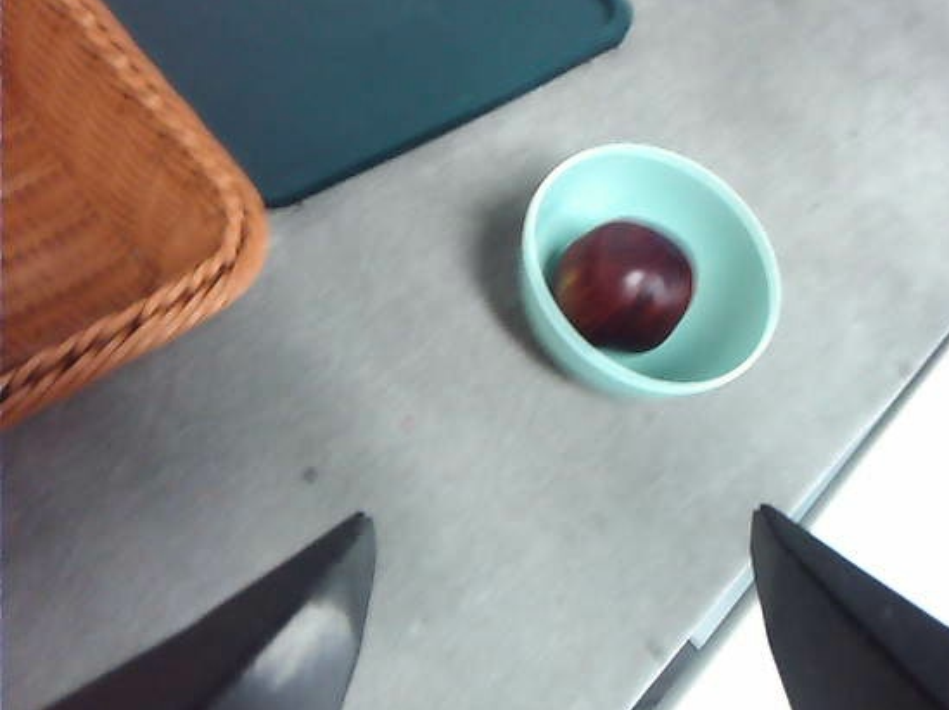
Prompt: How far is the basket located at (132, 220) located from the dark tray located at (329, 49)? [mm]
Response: approx. 137 mm

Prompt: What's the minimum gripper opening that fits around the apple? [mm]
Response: approx. 59 mm

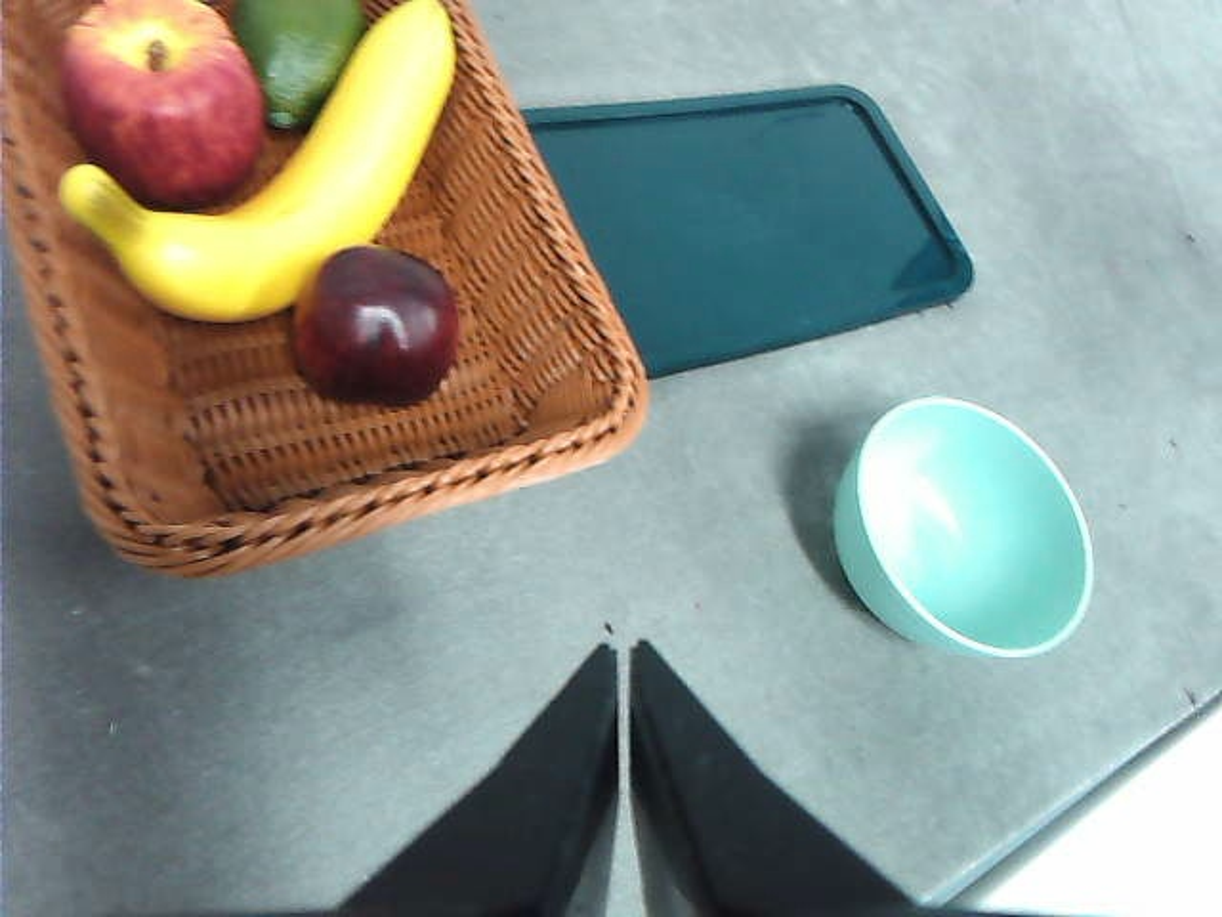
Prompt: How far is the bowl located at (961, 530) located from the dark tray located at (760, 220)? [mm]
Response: approx. 201 mm

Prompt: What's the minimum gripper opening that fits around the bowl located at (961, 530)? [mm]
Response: approx. 120 mm

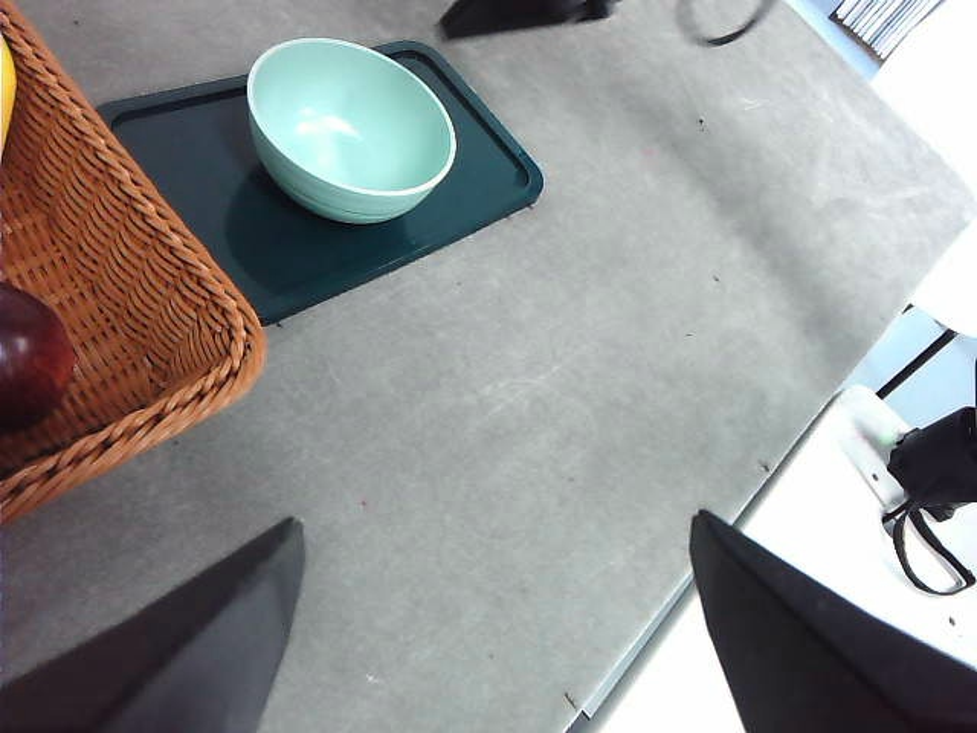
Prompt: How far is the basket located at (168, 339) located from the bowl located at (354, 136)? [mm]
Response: approx. 204 mm

